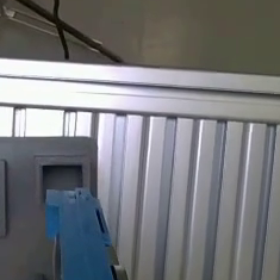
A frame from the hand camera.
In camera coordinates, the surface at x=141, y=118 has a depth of 38.5 centimeters.
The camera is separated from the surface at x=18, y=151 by 35.4 centimeters.
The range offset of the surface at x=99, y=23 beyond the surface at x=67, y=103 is 77.8 centimeters.
